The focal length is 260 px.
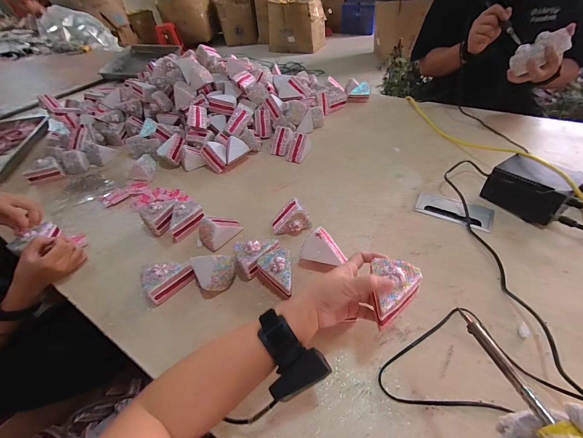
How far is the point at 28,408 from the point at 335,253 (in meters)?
0.780

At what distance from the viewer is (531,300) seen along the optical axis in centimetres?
45.4

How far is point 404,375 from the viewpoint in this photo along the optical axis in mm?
394

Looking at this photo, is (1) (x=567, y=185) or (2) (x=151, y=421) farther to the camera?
(1) (x=567, y=185)

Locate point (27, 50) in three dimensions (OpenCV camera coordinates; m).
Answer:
(-1.757, -1.121, 1.747)

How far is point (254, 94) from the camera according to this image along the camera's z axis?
0.886 m

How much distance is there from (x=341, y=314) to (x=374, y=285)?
70 millimetres

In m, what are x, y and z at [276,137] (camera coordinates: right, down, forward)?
(-0.046, -0.253, 0.819)

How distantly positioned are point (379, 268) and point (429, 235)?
26.9cm

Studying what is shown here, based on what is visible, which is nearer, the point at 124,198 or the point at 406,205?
the point at 406,205

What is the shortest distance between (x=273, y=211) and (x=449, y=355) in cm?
44.8

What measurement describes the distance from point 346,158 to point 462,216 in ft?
1.149

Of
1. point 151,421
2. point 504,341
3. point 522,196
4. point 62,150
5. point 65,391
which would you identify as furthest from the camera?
point 62,150

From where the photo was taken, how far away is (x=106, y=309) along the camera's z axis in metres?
0.510

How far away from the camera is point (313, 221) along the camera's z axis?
61.2 centimetres

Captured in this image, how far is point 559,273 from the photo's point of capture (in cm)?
48.6

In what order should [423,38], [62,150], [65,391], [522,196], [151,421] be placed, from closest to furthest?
[151,421] < [522,196] < [65,391] < [62,150] < [423,38]

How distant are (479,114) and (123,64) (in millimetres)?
1716

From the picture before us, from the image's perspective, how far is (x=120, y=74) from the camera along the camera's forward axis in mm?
1304

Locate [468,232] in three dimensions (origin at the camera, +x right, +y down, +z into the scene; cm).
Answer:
(37.7, 2.9, 56.0)

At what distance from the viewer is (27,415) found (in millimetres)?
596

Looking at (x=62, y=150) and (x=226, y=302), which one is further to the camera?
(x=62, y=150)

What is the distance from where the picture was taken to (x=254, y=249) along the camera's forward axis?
0.502 metres
